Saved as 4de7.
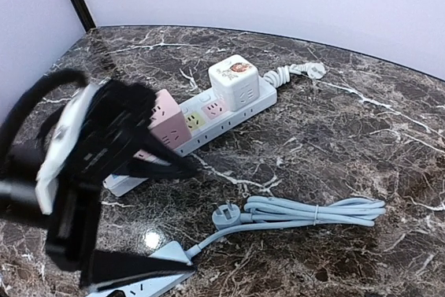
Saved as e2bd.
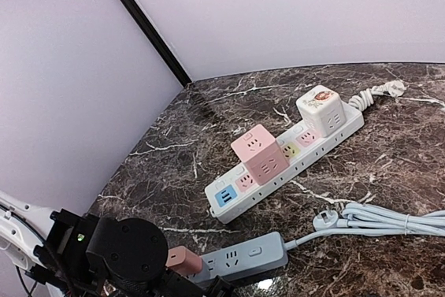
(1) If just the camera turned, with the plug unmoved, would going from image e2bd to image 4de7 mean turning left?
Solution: no
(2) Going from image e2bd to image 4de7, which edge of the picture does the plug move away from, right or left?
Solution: right
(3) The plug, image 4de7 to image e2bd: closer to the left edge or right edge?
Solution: right edge
